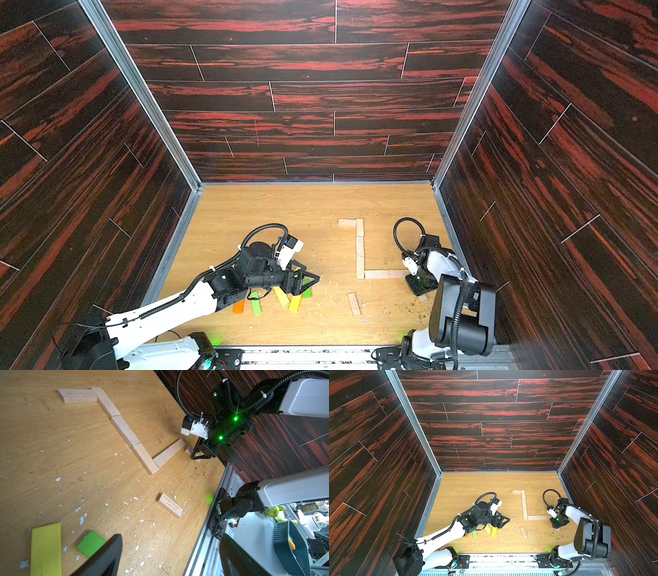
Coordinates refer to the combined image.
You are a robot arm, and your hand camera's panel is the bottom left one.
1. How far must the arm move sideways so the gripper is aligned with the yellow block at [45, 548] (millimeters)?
The left-right offset of the yellow block at [45, 548] with respect to the end effector is 172 millimeters to the left.
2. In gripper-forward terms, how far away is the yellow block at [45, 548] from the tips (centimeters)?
Only counting the approach direction, the yellow block at [45, 548] is forward of the fingertip plane by 3.8 centimeters.
